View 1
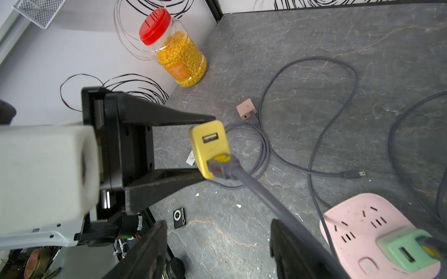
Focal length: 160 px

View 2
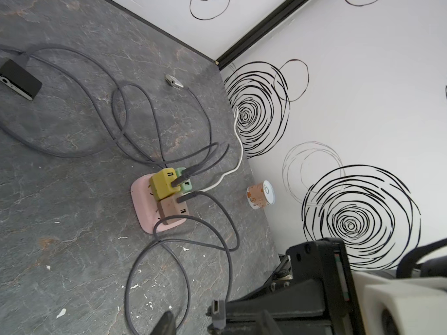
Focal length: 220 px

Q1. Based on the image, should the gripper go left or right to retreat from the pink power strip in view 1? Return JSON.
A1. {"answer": "left"}

